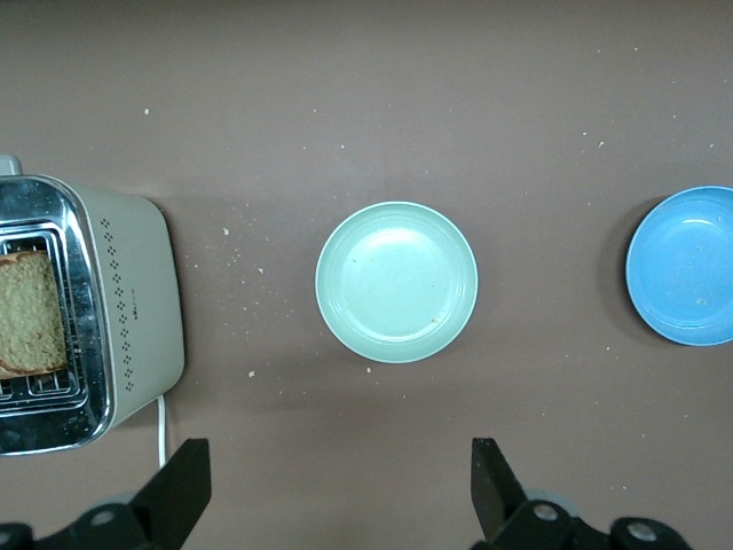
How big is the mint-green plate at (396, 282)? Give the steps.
Actual size ≈ 19.9 cm
Edges: (315, 283), (478, 283)
Size in the image = 478 − 315 = 163 px
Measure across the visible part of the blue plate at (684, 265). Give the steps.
Actual size ≈ 18.7 cm
Edges: (678, 193), (678, 343)
Size in the image = 343 − 193 = 150 px
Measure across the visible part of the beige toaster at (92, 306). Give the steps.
Actual size ≈ 23.2 cm
Edges: (92, 189), (92, 441)
Size in the image = 441 − 189 = 252 px
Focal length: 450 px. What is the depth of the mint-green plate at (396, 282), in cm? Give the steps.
Distance = focal length × actual size ÷ size in the image = 450 × 19.9 ÷ 163 = 54.9 cm
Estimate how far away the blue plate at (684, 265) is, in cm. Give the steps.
Distance = focal length × actual size ÷ size in the image = 450 × 18.7 ÷ 150 = 56.1 cm
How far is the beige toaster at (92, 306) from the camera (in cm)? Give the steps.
Distance = focal length × actual size ÷ size in the image = 450 × 23.2 ÷ 252 = 41.4 cm
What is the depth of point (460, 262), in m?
0.545
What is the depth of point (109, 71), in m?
0.544
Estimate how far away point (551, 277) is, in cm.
56.6
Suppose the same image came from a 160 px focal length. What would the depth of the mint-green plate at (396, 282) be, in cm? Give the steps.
Distance = focal length × actual size ÷ size in the image = 160 × 19.9 ÷ 163 = 19.5 cm
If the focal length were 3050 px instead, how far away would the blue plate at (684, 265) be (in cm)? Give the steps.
Distance = focal length × actual size ÷ size in the image = 3050 × 18.7 ÷ 150 = 380.2 cm
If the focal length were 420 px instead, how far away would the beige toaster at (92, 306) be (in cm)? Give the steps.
Distance = focal length × actual size ÷ size in the image = 420 × 23.2 ÷ 252 = 38.7 cm
